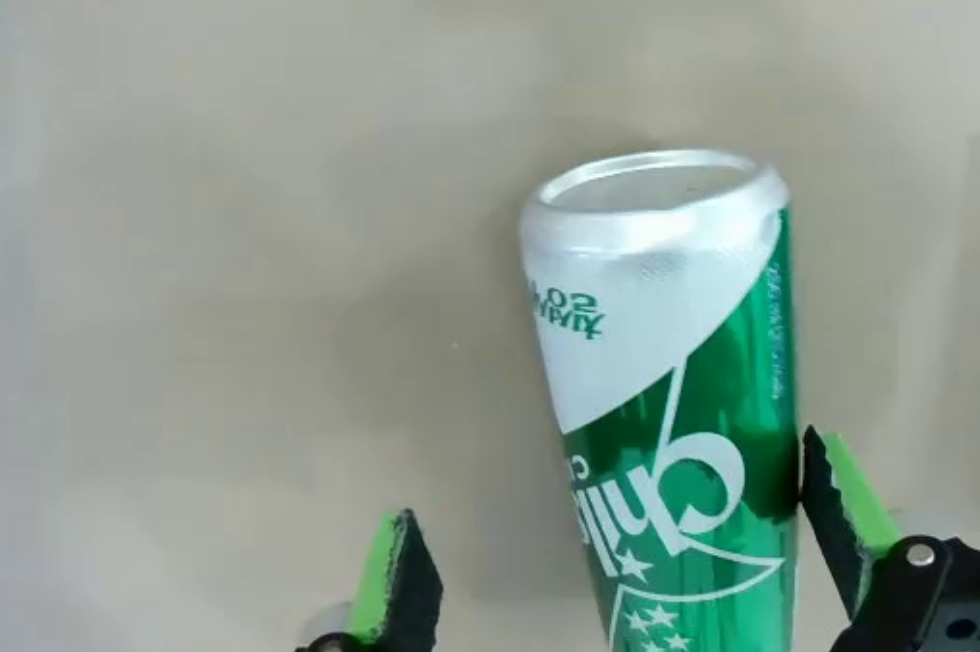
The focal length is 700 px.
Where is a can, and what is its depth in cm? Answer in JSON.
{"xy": [654, 251], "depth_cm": 10.9}
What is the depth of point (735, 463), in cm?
12.3
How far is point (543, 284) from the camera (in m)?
0.120
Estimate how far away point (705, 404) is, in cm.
11.8
